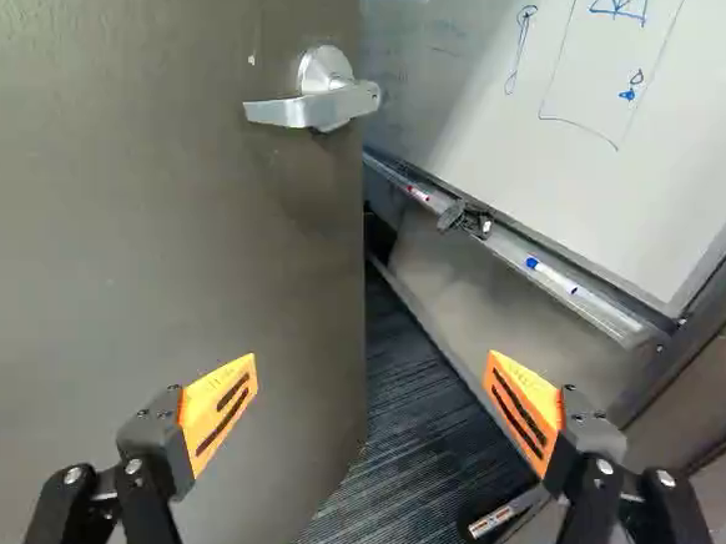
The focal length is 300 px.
Identify whichever of the handle at 333,99 and the whiteboard at 556,167 lies farther from the camera.
The whiteboard
What is the distance between the camera and the spot at pixel 499,21 in cm? Round it. Write numbers in words.
Sixty-four centimetres
Depth reading at the spot at pixel 396,251 in cm? Round it. Write numbers in words.
One hundred sixty-two centimetres
Find the distance between the spot at pixel 237,218 and the camera. In cm, please. Round it. Write numbers in words.
Thirty-one centimetres
Check: the spot at pixel 49,456 nearer than 11 centimetres to camera? Answer yes or no.
No
How far is the handle at 333,99 away from the whiteboard at 556,167 in cm? Round it. Write numbers in words.
Fifty-one centimetres
What is the depth value of the spot at pixel 502,488 in cm? Round it. Write numbers in words.
Eighty-four centimetres
distance from camera to the spot at pixel 558,182 in cm? Round it. Write numbers in words.
Fifty-nine centimetres
